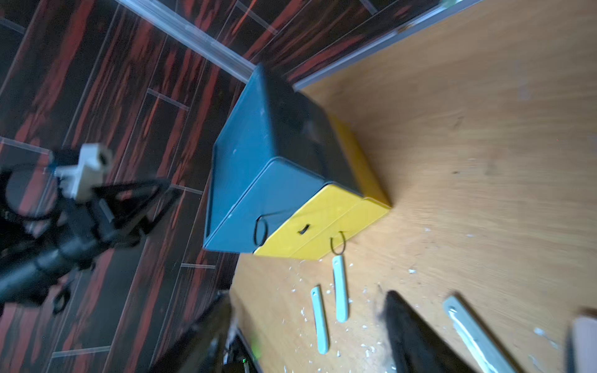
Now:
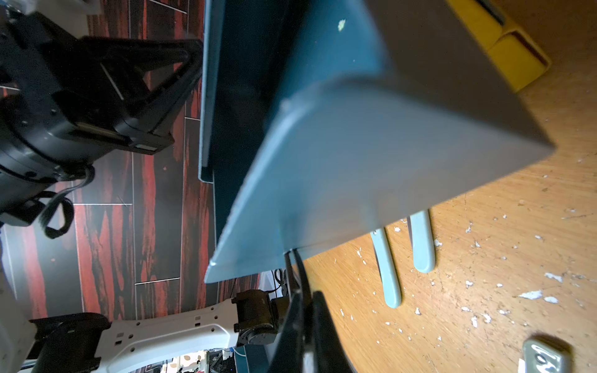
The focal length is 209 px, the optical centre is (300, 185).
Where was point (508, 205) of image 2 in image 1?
[380, 276]
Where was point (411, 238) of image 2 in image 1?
[335, 297]
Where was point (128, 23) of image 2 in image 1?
[141, 108]
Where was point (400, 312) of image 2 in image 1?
[327, 357]
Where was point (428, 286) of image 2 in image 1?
[345, 332]
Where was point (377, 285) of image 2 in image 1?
[314, 338]
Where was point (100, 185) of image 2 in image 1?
hidden
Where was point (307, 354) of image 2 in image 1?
moved
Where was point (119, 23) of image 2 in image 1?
[133, 107]
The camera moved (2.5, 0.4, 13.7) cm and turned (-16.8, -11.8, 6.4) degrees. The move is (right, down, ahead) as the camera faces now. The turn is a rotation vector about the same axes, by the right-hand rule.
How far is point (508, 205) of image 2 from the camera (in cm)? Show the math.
Match in image 1: (380, 276)
Lens distortion: small
Corrected for the turn = (380, 276) rotated by (16.8, 11.8, -6.4) degrees = (433, 204)
Shift in x = 433 - 508 = -75 px
Pixels from centre = 433 - 300 = 133 px
Depth = (focal length × move right - pixels from centre × move ahead) / shift = (209 × 2.5 - 133 × 13.7) / (-75) = (522.5 - 1822.1) / (-75) = -1299.6 / (-75) = 17.3 cm
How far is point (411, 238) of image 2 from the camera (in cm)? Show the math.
Match in image 1: (335, 297)
Lens distortion: small, but non-square pixels can throw off triangulation
Depth ≈ 24.0 cm
